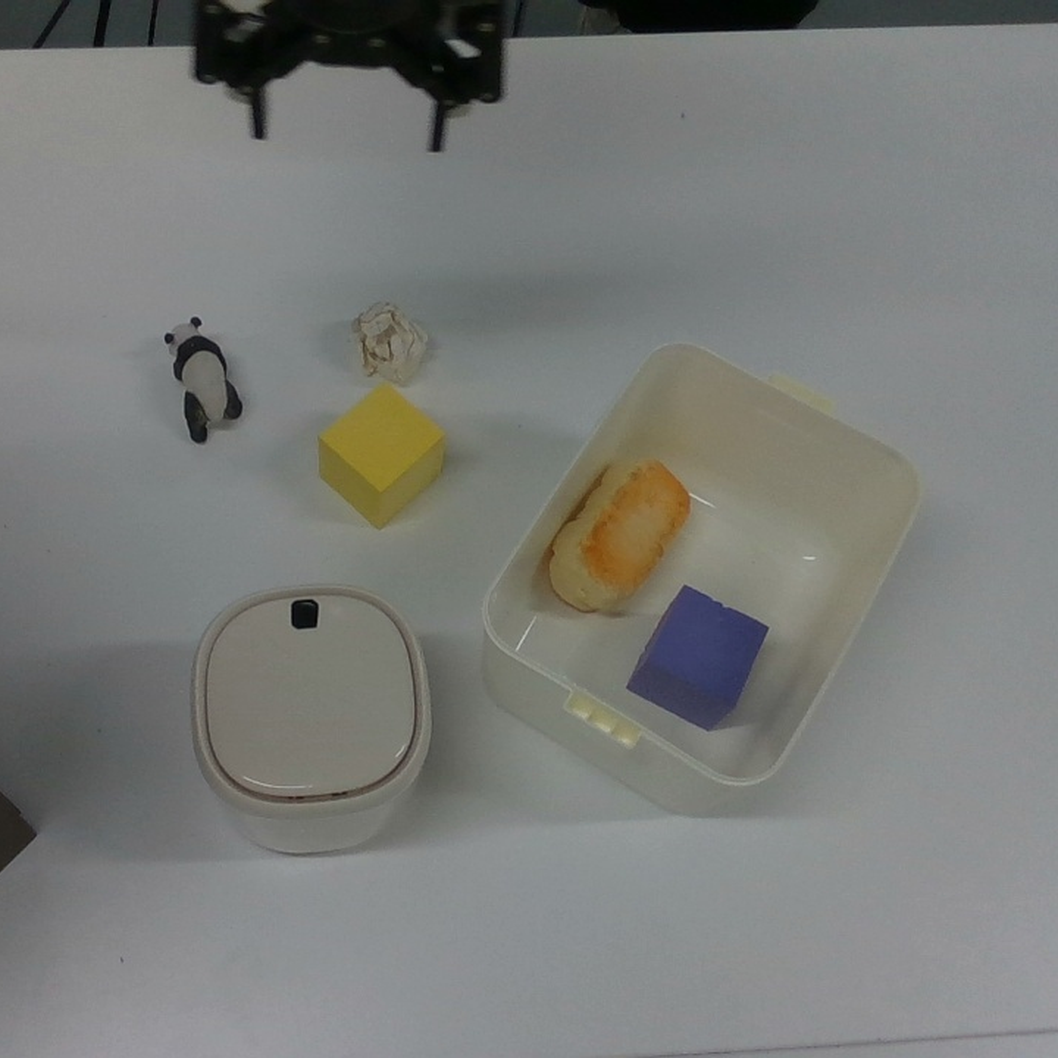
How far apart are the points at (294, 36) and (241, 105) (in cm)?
6.8
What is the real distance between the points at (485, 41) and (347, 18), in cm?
7.7
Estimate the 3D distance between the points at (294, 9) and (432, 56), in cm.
8.8
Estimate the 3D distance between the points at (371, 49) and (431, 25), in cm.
2.9
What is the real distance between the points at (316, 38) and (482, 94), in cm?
8.9
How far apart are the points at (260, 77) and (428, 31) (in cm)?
8.8
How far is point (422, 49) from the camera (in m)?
0.630
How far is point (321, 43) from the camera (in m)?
0.600
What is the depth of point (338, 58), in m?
0.622
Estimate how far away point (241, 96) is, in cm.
65.9
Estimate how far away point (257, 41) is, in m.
0.643
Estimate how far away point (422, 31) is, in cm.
60.1
